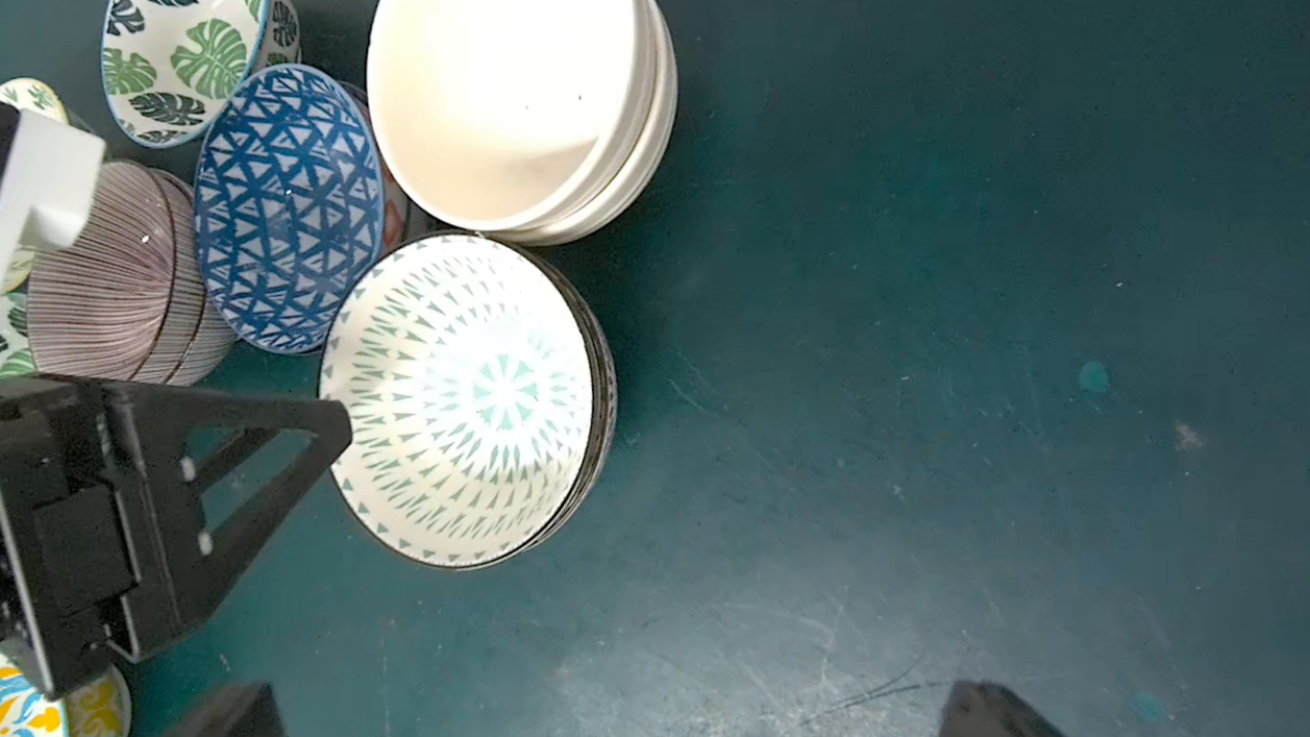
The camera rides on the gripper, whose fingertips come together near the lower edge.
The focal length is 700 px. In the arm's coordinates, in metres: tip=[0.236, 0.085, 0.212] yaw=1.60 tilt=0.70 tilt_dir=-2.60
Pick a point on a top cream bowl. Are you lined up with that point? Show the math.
Top cream bowl: at (514, 59)
Where the gripper would land if lowered straight down: (787, 535)
Offset right in the image ≈ -0.104 m
Offset up in the image ≈ 0.189 m
Image right, in the arm's axes = (cos(yaw), sin(yaw)) = (cos(1.60), sin(1.60)) = (-0.029, 1.000)
Image up, in the arm's axes = (-sin(yaw), cos(yaw)) = (-1.000, -0.029)
Move = offset right · image right + offset up · image up = -0.104 · (-0.029, 1.000) + 0.189 · (-1.000, -0.029) = (-0.186, -0.109) m
Target = tip + move = (0.236, 0.085) + (-0.186, -0.109) = (0.050, -0.024) m
Length of the move = √((-0.186)² + (-0.109)²) = 0.216 m
Lined up (within 0.02 m)? 0.216 ≥ 0.02, so no
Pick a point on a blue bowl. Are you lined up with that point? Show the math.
Blue bowl: at (292, 180)
Where the gripper would land if lowered straight down: (787, 535)
Offset right in the image ≈ -0.235 m
Offset up in the image ≈ 0.157 m
Image right, in the arm's axes = (cos(yaw), sin(yaw)) = (cos(1.60), sin(1.60)) = (-0.029, 1.000)
Image up, in the arm's axes = (-sin(yaw), cos(yaw)) = (-1.000, -0.029)
Move = offset right · image right + offset up · image up = -0.235 · (-0.029, 1.000) + 0.157 · (-1.000, -0.029) = (-0.150, -0.240) m
Target = tip + move = (0.236, 0.085) + (-0.150, -0.240) = (0.086, -0.155) m
Length of the move = √((-0.150)² + (-0.240)²) = 0.283 m
Lined up (within 0.02 m)? 0.283 ≥ 0.02, so no
